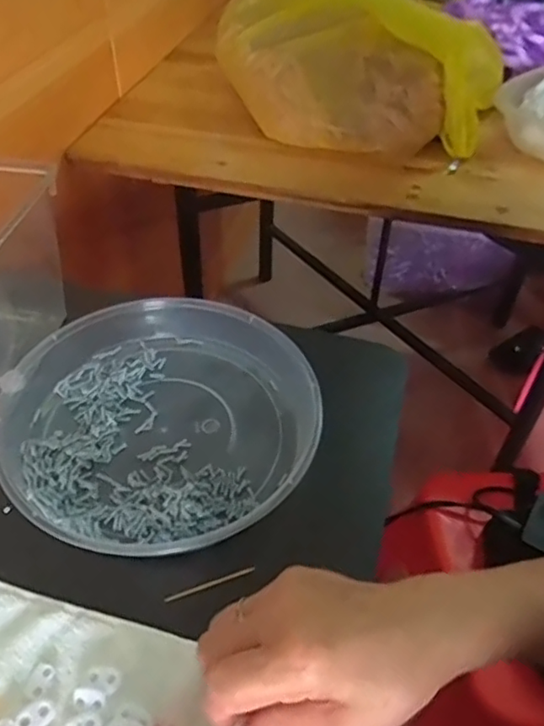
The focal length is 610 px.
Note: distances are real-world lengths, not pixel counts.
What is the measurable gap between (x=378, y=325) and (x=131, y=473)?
3.422ft

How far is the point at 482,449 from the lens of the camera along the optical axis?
4.435 feet

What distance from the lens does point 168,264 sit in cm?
118.5

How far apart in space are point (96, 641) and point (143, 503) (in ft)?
0.30

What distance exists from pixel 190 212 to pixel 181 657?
0.86 m

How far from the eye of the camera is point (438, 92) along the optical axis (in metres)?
0.81

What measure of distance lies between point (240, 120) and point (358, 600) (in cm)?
80.8

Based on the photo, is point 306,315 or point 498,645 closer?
point 498,645

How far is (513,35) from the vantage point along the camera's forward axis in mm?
937

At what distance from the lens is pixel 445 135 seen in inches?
32.59

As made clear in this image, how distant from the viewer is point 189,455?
18.17 inches

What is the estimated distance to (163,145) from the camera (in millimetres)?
862

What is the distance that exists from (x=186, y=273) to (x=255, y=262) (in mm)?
603

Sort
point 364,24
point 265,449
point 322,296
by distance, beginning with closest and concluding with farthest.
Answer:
point 265,449, point 364,24, point 322,296

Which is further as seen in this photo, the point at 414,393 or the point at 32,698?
the point at 414,393

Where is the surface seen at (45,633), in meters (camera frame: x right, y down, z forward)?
(-0.134, 0.160, 0.366)

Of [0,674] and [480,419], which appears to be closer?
[0,674]

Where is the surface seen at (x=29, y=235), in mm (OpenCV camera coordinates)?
(-207, -109, 514)

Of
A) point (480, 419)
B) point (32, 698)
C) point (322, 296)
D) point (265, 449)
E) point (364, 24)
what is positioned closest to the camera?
point (32, 698)

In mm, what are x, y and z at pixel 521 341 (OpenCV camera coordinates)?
(602, -53, 1512)

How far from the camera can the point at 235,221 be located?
1.63 meters

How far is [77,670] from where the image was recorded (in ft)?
1.16

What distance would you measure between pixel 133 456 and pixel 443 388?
1013mm
